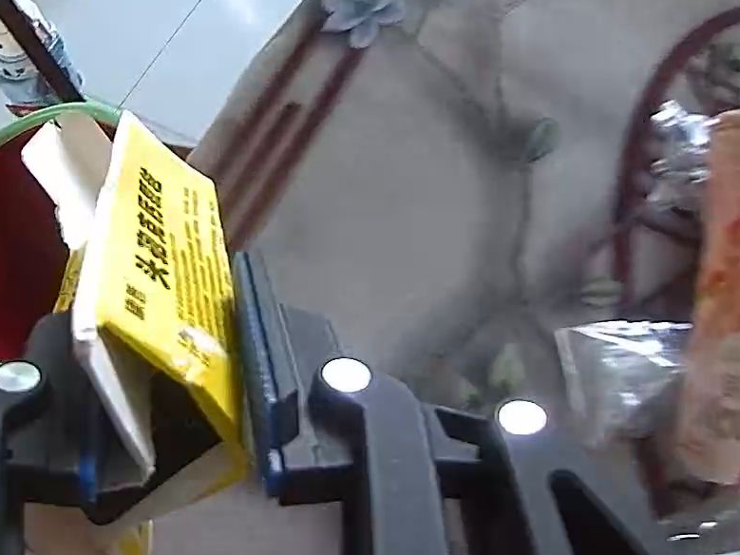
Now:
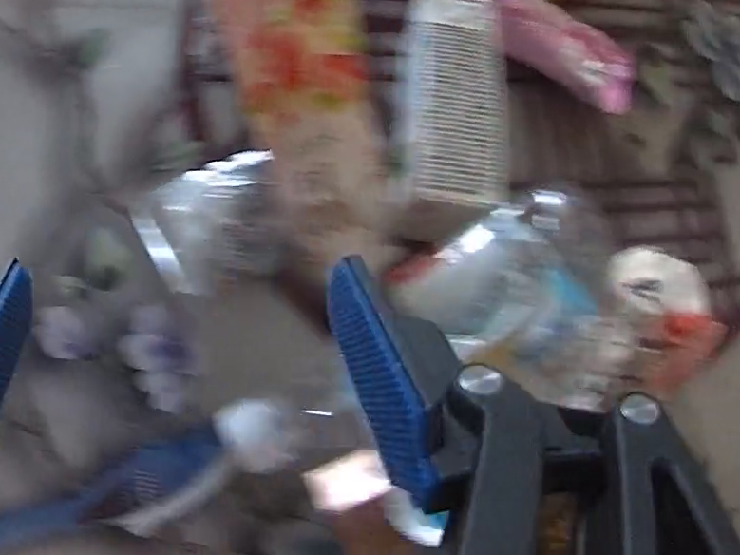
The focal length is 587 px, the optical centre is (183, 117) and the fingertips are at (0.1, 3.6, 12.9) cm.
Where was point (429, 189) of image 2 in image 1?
out of view
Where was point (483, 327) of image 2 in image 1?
out of view
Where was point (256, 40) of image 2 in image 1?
[733, 231]
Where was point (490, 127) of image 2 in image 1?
out of view
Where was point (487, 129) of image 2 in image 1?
out of view
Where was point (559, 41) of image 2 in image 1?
out of view
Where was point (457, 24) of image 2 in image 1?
out of view
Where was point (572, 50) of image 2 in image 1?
out of view
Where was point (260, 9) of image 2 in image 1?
out of view
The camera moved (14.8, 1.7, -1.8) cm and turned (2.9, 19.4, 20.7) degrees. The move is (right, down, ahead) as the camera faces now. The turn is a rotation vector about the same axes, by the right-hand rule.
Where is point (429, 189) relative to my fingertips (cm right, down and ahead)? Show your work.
In image 1: out of view, so can't triangulate
Depth by eye ≈ 22.0 cm
Right of the camera ≈ 9.9 cm
Down from the camera ≈ 2.9 cm
Offset = (right, down, depth) − fingertips = (9.9, 2.9, 22.0) − (0.1, 3.6, 12.9) = (9.8, -0.7, 9.1) cm
Would the fingertips close on that exact spot? no
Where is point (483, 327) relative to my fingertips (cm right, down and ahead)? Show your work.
In image 1: out of view, so can't triangulate
Depth by eye ≈ 17.5 cm
Right of the camera ≈ 10.4 cm
Down from the camera ≈ 7.3 cm
Offset = (right, down, depth) − fingertips = (10.4, 7.3, 17.5) − (0.1, 3.6, 12.9) = (10.3, 3.7, 4.6) cm
Would the fingertips close on that exact spot? no
